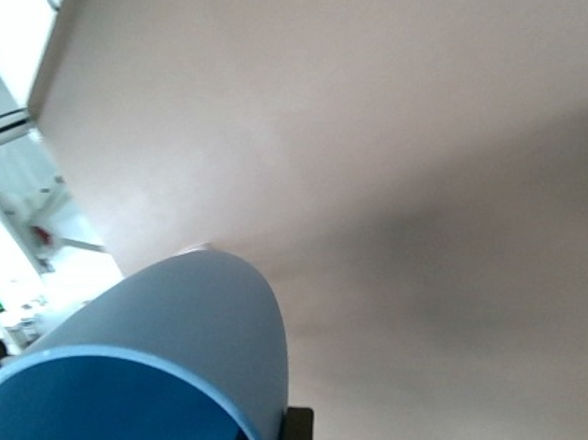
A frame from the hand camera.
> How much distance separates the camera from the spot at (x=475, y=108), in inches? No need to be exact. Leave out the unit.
15
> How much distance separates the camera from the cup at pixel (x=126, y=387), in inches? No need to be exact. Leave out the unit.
8
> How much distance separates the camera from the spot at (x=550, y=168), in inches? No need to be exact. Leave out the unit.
15
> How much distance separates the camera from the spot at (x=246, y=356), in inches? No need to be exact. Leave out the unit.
6
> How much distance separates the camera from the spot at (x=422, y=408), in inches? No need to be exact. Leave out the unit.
25
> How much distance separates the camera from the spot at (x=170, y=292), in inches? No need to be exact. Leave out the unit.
6
